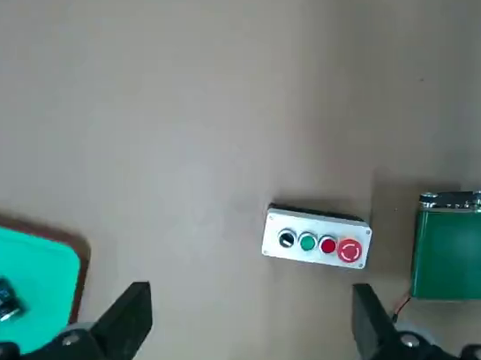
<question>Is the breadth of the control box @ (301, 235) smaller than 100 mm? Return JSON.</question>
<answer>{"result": true}</answer>
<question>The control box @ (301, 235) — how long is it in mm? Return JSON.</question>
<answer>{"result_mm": 169}</answer>
